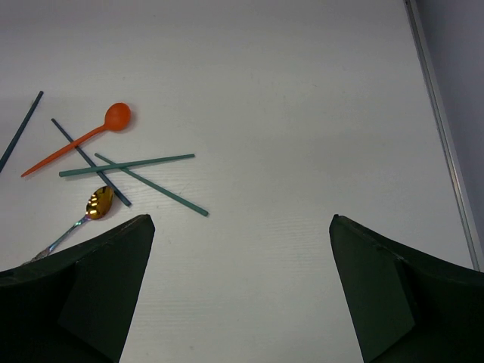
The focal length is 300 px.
### Is the fingertip distance to the teal stick at x=141, y=179 shorter than 10cm? Return a boolean.
False

### Lateral shift needed to align the end effector with the orange spoon at x=116, y=119?
Measured sideways from the fingers, the position of the orange spoon at x=116, y=119 is 17.8cm to the left.

### How far is the orange spoon at x=116, y=119 beyond where the jaws currently end, along the gripper axis?
To be level with the orange spoon at x=116, y=119, the gripper must still advance 26.3cm.

